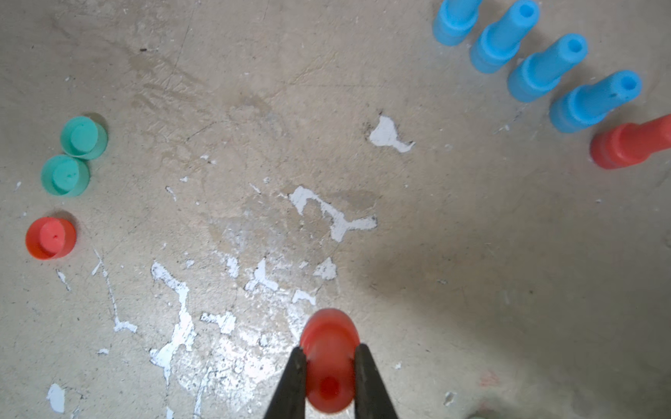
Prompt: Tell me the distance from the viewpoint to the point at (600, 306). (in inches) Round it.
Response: 7 in

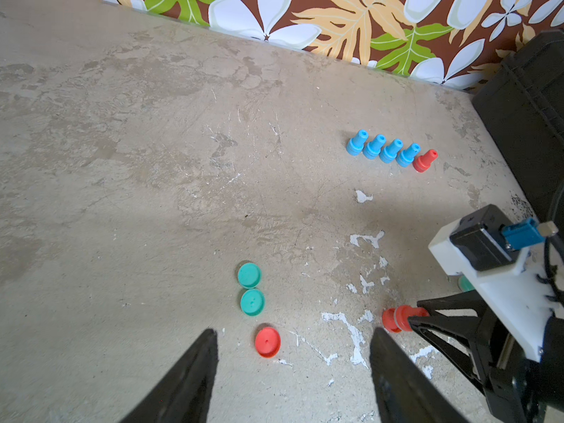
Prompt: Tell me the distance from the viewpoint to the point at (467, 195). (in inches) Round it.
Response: 17 in

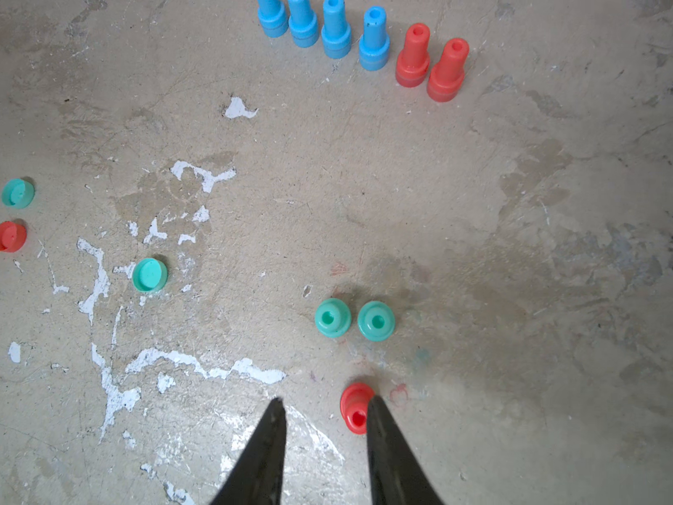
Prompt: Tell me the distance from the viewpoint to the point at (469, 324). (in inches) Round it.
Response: 8 in

